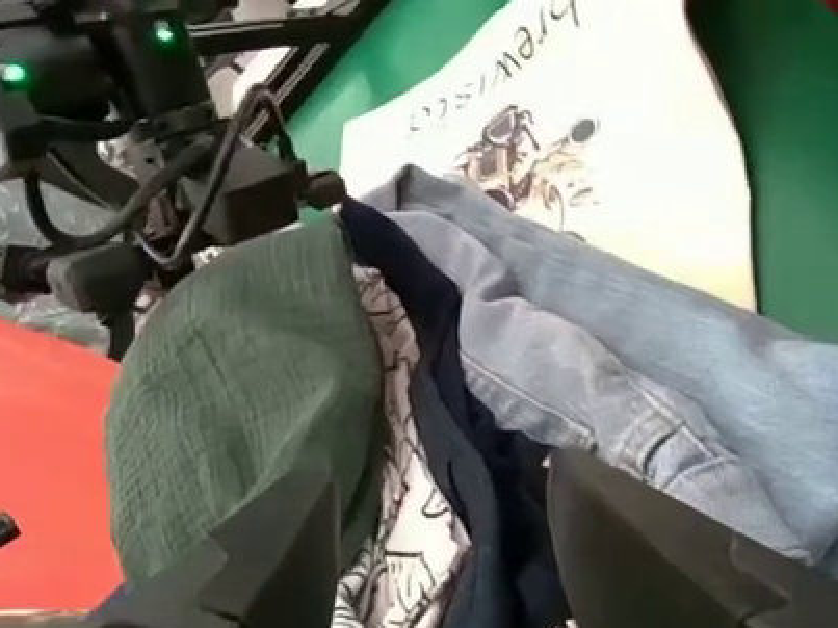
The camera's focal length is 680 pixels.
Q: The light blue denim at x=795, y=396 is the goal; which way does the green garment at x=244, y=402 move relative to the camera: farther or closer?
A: closer
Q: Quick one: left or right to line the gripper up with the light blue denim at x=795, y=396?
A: right
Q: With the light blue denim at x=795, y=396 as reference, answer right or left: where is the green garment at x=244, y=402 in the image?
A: left
